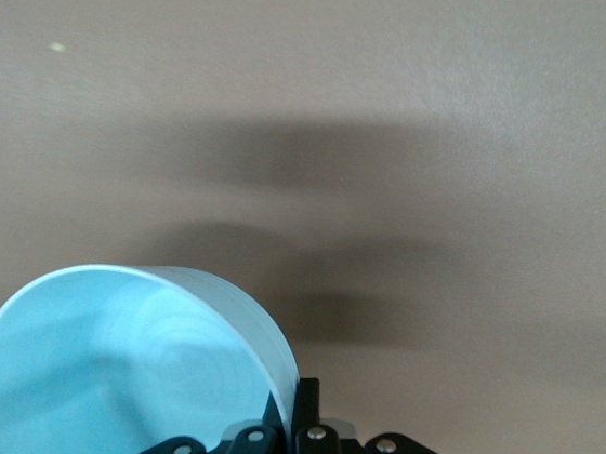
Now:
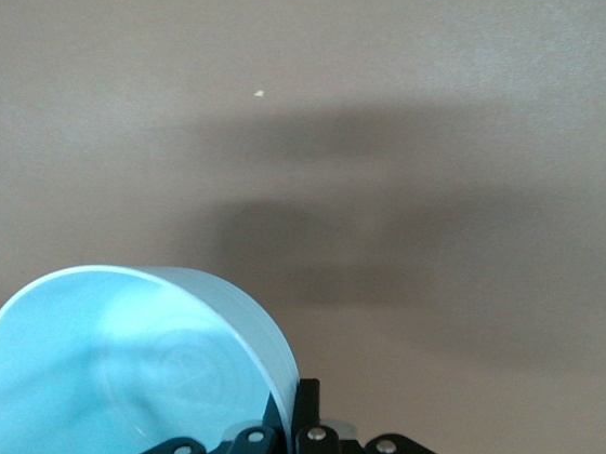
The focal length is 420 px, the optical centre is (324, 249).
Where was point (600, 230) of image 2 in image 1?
[423, 258]
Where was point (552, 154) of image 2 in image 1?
[377, 165]
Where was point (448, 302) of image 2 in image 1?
hidden
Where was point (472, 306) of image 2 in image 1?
[287, 328]
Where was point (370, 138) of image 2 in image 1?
[184, 120]
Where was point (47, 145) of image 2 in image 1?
out of view
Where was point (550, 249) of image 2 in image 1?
[371, 272]
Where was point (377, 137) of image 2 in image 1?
[191, 120]
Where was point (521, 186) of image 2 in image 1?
[343, 197]
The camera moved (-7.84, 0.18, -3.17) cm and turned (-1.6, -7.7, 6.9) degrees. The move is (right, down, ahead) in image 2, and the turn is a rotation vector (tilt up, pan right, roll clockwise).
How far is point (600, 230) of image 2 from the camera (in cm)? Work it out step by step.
Same point in image 1: (423, 258)
Lens distortion: small
Corrected for the turn = (423, 258) rotated by (1.6, 7.7, -6.9) degrees = (484, 230)
Shift in x = 484 - 600 = -116 px
Pixels from centre = 484 - 324 = 160 px
Depth = (focal length * move right - pixels from centre * move ahead) / shift = (420 * (-7.84) - 160 * (-3.17)) / (-116) = (-3292.8 - (-507.2)) / (-116) = -2785.6 / (-116) = 24.0 cm
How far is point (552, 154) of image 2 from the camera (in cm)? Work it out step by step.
Same point in image 1: (377, 165)
Lens distortion: small
Corrected for the turn = (377, 165) rotated by (1.6, 7.7, -6.9) degrees = (424, 141)
Shift in x = 424 - 552 = -128 px
Pixels from centre = 424 - 324 = 100 px
Depth = (focal length * move right - pixels from centre * move ahead) / shift = (420 * (-7.84) - 100 * (-3.17)) / (-128) = (-3292.8 - (-317)) / (-128) = -2975.8 / (-128) = 23.2 cm
